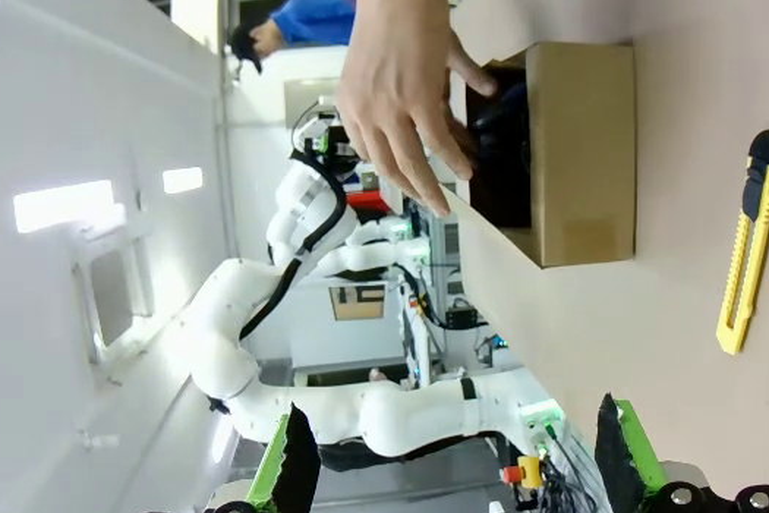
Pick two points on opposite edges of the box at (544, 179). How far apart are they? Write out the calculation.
Actual size ≈ 18.3 cm
Edges: (544, 43), (544, 266)
Apparent size = 266 - 43 = 223 px
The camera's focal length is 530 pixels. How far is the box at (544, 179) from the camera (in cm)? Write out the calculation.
Distance from the camera = focal length × actual size / apparent size = 530 × 18.3 / 223 = 43.5 cm
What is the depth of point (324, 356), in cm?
583.9
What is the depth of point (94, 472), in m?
2.115
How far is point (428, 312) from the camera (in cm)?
259.3
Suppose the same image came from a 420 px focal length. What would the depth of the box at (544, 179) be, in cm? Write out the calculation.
Distance from the camera = focal length × actual size / apparent size = 420 × 18.3 / 223 = 34.5 cm
